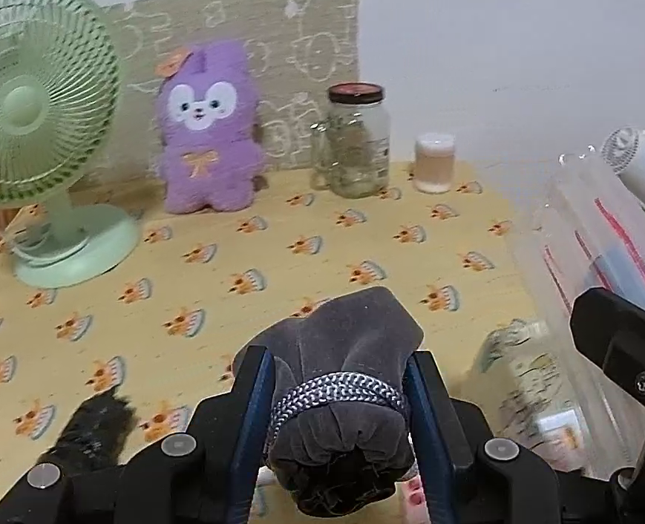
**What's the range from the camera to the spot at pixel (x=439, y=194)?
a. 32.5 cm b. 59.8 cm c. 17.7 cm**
b

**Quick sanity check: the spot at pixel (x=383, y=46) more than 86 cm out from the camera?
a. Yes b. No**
b

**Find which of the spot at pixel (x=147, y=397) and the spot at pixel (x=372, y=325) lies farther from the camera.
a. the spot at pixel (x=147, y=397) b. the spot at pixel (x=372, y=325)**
a

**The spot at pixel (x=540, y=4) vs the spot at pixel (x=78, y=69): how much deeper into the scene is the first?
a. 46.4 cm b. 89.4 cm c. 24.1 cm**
c

